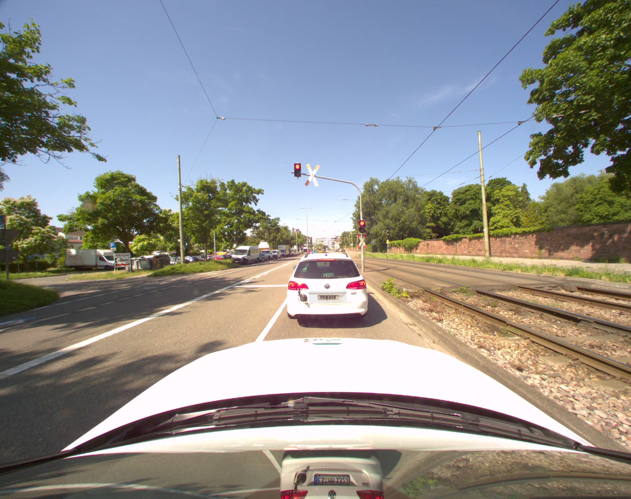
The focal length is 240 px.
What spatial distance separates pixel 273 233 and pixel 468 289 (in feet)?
162

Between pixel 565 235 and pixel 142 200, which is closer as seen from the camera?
pixel 565 235

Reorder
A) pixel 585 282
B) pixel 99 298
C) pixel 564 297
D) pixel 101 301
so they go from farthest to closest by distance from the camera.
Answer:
pixel 99 298 > pixel 101 301 > pixel 585 282 > pixel 564 297

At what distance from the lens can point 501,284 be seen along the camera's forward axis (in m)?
8.01

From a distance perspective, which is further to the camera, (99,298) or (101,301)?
(99,298)

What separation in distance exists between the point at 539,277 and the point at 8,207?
4909 centimetres

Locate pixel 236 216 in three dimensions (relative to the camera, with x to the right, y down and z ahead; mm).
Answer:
(-12360, -4584, 34960)

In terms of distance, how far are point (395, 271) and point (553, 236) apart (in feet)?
35.2

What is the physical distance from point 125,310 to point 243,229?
28.2 m

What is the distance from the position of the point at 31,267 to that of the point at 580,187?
4218 inches

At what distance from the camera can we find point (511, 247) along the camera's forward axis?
18.3 m

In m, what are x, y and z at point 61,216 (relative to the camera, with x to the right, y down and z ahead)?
(-21.59, -2.62, 19.73)

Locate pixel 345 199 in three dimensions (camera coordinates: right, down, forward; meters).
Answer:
(2.29, -4.27, 20.90)

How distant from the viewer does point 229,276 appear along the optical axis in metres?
15.3

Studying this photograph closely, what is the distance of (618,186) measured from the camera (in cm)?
1157

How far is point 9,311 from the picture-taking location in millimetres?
7460

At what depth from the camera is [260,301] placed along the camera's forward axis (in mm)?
7051

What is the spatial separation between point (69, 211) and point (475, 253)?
36839 mm

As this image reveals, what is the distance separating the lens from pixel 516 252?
58.6 feet

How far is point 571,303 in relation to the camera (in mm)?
5749

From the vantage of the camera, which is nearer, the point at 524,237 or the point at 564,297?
the point at 564,297

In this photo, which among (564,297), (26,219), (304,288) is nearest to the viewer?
(304,288)

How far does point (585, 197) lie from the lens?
5231 centimetres
